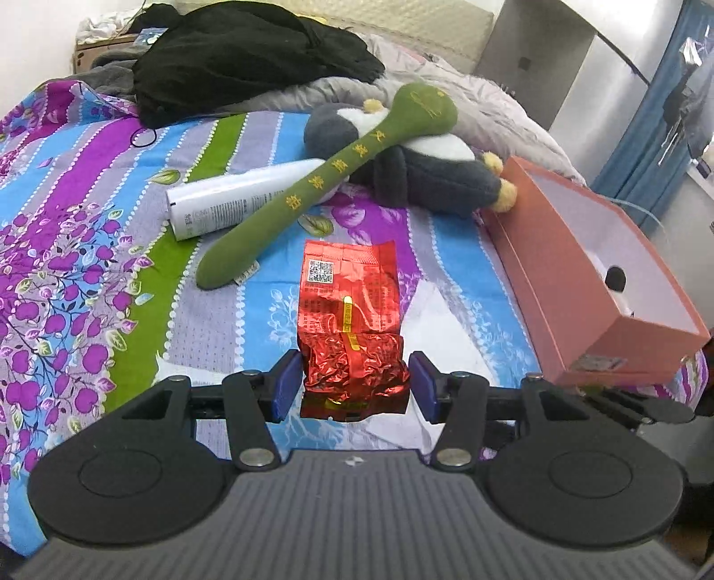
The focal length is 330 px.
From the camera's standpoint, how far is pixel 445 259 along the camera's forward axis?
42.3 centimetres

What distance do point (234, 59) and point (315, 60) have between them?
0.602ft

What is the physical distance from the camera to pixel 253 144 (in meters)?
0.484

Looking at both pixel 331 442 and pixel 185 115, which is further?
pixel 185 115

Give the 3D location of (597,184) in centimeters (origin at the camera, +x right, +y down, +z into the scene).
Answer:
(184.2, -73.2, 198.4)

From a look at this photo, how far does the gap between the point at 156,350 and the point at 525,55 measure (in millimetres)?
2485

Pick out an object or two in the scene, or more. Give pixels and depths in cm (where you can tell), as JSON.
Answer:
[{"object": "rumpled grey duvet", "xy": [482, 111]}, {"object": "red foil packet", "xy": [350, 325], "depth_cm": 16.7}, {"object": "floral striped bedsheet", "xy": [89, 249], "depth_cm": 26.3}, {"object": "blue curtain", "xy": [643, 133]}, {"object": "quilted cream headboard", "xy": [428, 31], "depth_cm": 151.5}]

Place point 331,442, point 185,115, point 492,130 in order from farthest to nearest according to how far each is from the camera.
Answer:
point 492,130
point 185,115
point 331,442

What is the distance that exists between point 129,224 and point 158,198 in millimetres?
54

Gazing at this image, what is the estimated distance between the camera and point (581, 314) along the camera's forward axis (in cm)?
28.0

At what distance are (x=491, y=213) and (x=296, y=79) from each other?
0.432 metres

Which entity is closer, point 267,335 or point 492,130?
point 267,335

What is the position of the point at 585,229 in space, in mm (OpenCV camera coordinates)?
(459, -102, 548)

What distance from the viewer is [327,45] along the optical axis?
593 mm

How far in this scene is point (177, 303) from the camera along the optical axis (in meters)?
0.255

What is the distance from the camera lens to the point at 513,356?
0.318 meters

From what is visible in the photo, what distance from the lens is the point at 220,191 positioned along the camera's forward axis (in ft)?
1.055

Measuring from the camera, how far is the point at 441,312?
340mm
